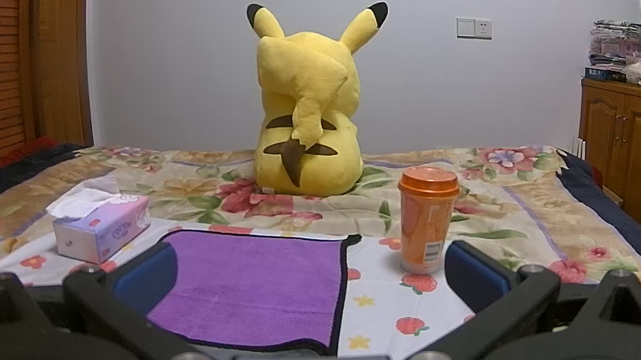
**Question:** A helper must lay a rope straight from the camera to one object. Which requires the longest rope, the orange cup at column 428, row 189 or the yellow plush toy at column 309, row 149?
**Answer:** the yellow plush toy

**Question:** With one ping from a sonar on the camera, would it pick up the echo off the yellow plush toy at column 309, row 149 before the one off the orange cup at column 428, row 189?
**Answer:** no

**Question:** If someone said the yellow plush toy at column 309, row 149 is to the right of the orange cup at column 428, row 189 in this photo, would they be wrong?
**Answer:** yes

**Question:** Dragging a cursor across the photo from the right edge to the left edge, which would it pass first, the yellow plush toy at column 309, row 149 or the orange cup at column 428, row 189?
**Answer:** the orange cup

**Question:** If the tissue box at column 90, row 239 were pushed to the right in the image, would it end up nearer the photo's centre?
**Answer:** yes

